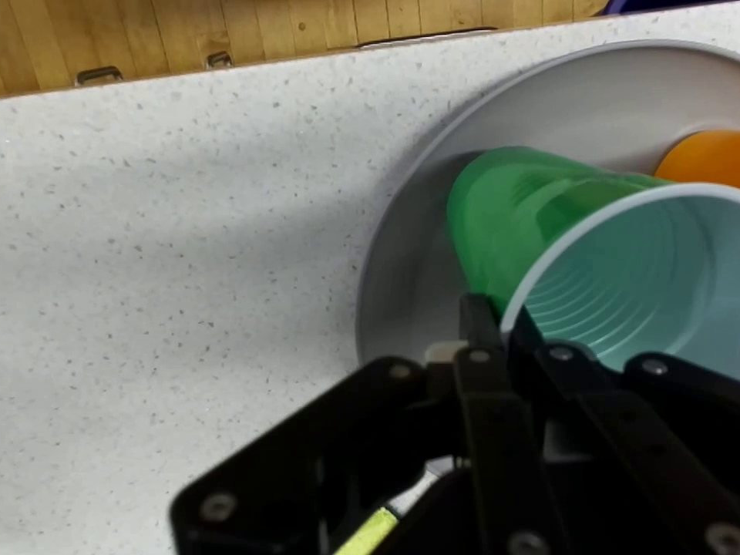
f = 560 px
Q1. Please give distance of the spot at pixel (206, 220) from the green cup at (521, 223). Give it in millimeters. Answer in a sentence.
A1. The actual distance between the spot at pixel (206, 220) and the green cup at (521, 223) is close to 161 millimeters.

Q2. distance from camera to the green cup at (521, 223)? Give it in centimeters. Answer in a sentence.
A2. Seen from the camera, the green cup at (521, 223) lies at a depth of 16.6 centimeters.

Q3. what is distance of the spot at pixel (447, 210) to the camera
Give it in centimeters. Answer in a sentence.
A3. The range from the camera to the spot at pixel (447, 210) is 26.7 centimeters.

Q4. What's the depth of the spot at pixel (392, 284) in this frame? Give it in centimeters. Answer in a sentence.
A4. The spot at pixel (392, 284) sits 28.3 centimeters from the camera.

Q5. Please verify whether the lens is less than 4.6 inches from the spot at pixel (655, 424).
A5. yes

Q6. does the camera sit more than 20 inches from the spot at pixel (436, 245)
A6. no

